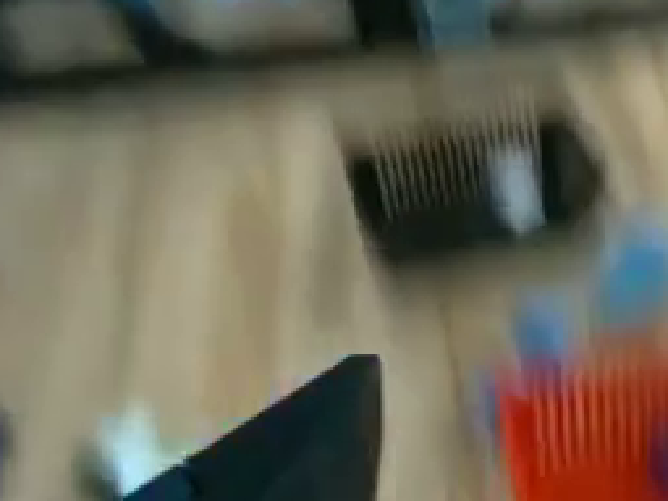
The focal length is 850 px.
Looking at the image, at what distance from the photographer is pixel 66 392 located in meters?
0.526

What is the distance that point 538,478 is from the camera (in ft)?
1.327

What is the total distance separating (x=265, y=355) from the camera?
1.695ft

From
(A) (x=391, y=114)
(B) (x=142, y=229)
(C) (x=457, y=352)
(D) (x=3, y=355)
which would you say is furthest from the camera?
(A) (x=391, y=114)

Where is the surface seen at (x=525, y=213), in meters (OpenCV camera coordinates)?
(0.126, -0.024, 0.549)

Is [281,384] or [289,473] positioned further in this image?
[281,384]

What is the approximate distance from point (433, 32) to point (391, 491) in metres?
0.408

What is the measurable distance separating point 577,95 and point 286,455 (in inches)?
24.46

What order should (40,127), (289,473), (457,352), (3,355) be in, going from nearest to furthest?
(289,473), (457,352), (3,355), (40,127)

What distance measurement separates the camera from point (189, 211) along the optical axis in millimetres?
627

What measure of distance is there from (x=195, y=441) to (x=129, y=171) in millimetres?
259

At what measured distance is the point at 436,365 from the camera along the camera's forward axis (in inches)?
19.16

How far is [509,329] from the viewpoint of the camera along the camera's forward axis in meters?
0.495

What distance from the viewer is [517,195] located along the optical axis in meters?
0.561

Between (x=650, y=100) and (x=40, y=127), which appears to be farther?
(x=40, y=127)

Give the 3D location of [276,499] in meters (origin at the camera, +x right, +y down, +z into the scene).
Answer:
(-0.004, 0.020, 0.070)

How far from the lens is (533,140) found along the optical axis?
580 mm

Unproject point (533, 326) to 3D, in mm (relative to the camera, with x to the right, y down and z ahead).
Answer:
(117, 45, 492)

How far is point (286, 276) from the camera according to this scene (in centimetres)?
56.1

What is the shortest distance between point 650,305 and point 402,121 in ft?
0.851

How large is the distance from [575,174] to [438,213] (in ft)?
0.306

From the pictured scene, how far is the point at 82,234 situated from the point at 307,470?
0.576 metres
